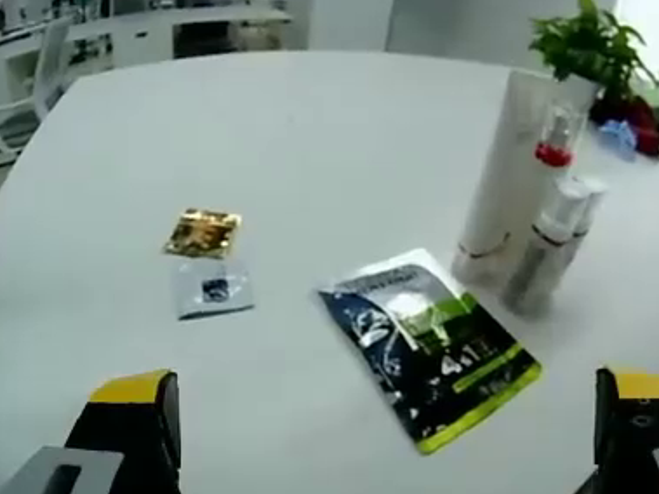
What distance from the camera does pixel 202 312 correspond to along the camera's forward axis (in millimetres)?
269

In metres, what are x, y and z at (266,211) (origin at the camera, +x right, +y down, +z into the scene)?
(-0.064, -0.036, 0.374)

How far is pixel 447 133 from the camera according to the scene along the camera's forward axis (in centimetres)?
59.5

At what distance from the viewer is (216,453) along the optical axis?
188mm

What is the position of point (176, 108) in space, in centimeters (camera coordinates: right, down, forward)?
(-28.2, -24.0, 59.0)

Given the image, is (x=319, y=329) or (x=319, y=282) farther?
(x=319, y=282)

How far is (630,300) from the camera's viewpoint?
11.67 inches

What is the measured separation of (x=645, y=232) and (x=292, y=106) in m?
0.630

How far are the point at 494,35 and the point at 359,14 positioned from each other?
1094 millimetres

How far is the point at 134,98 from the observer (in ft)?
2.074

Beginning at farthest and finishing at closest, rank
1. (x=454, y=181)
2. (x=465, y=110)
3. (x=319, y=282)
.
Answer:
1. (x=465, y=110)
2. (x=454, y=181)
3. (x=319, y=282)

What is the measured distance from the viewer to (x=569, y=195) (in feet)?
0.700

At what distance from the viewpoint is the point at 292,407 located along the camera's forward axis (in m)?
0.218

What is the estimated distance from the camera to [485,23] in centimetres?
233.8

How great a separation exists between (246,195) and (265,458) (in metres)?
0.276

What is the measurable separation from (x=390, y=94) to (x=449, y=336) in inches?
24.16

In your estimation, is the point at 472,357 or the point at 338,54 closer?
the point at 472,357

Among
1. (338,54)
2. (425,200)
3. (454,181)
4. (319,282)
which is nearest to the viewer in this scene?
(319,282)

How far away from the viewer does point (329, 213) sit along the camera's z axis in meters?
0.380

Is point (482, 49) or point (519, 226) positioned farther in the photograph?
point (482, 49)

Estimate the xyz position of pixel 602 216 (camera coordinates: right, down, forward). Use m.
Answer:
(0.394, -0.038, 0.427)

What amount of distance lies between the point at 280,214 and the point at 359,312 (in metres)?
0.144

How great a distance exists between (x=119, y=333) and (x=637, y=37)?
4.428 ft
